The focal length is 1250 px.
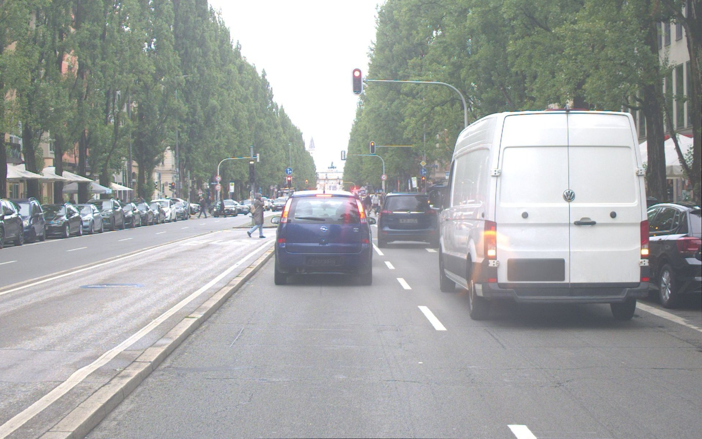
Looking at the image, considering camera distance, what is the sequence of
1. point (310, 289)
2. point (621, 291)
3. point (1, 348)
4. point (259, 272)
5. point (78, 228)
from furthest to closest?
point (78, 228) → point (259, 272) → point (310, 289) → point (621, 291) → point (1, 348)

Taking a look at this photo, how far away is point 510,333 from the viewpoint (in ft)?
46.0

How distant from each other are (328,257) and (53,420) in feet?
42.3

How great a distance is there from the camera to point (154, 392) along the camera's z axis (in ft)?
32.0

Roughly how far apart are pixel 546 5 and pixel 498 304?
99.4ft

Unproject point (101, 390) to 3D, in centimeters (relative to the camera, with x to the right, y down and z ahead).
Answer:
(-182, 128, 921)

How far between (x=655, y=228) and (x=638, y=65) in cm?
1873

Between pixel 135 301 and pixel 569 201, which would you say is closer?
pixel 569 201

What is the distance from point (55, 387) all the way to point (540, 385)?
390 centimetres

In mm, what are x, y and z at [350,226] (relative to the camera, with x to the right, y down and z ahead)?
(37, 191, 20822)

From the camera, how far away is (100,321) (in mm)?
14139

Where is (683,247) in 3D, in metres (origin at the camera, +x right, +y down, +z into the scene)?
(4.46, 0.43, 16.67)

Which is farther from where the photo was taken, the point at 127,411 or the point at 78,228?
the point at 78,228

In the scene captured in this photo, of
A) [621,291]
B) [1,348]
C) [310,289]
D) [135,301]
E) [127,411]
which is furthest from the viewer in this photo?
[310,289]

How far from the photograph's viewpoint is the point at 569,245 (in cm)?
1423

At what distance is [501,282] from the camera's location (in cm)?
1424

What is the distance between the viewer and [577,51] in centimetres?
3682

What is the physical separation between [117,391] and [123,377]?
0.77 meters

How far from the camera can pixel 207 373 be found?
10813mm

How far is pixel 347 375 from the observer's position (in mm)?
10681

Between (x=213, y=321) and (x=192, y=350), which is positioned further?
(x=213, y=321)

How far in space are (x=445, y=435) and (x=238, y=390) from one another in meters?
2.25

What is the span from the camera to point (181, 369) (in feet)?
36.3
